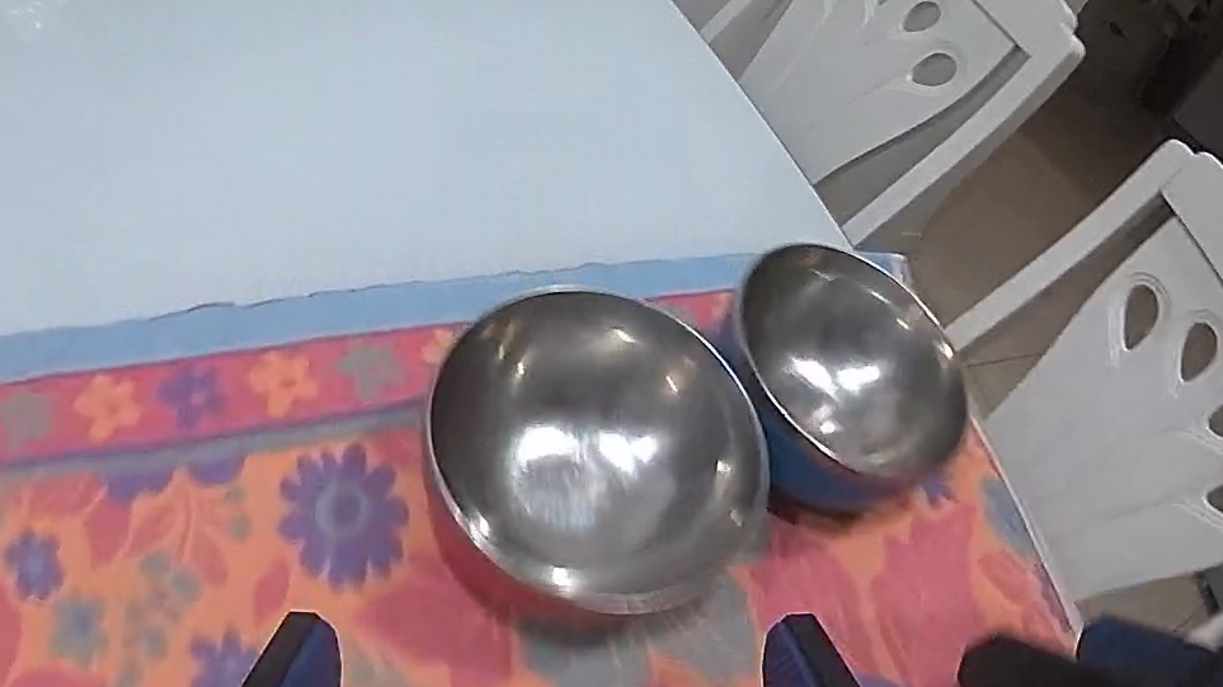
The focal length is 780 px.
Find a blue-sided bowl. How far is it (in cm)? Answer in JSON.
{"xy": [852, 375], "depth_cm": 34.6}
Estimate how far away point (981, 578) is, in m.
0.34
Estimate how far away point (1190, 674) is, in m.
0.15
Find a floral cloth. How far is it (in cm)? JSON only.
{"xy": [45, 592], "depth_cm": 23.9}
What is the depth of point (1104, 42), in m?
3.03
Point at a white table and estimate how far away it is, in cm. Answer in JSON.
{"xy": [250, 83], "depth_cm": 41.7}
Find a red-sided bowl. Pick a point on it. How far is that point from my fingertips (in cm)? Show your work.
Where the fingertips would meet: at (544, 627), depth ~ 13.1 cm
Red-sided bowl: at (598, 447), depth ~ 30.4 cm
Ahead = object depth - fingertip depth = 30.4 - 13.1 = 17.3 cm
Right of the fingertips ~ 2.1 cm
Down from the fingertips ~ -2.6 cm
Straight-line distance = sqrt(ahead**2 + right**2 + down**2) = sqrt(17.3**2 + 2.1**2 + (-2.6)**2) = 17.6 cm
